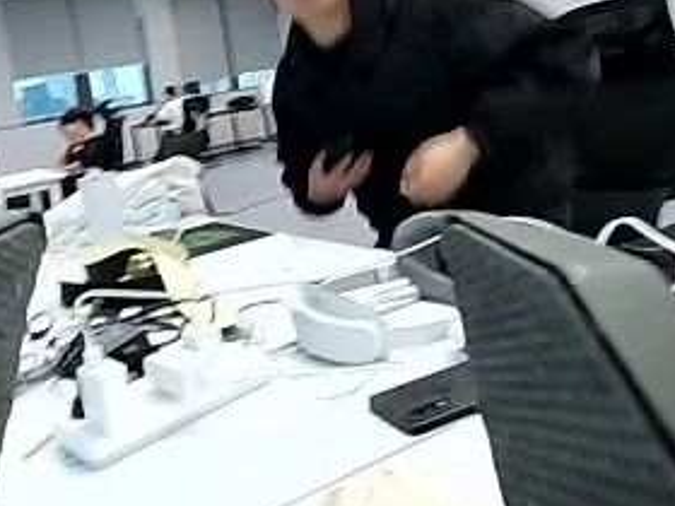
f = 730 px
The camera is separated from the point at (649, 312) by 0.071 metres.
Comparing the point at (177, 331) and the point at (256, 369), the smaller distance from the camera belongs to the point at (256, 369).
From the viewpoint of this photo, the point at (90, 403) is 0.666 metres away.
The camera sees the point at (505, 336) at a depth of 0.086 metres.
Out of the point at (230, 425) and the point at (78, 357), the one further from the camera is the point at (78, 357).
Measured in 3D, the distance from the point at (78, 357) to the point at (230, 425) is 0.295 metres.
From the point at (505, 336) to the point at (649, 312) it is 0.018 metres.
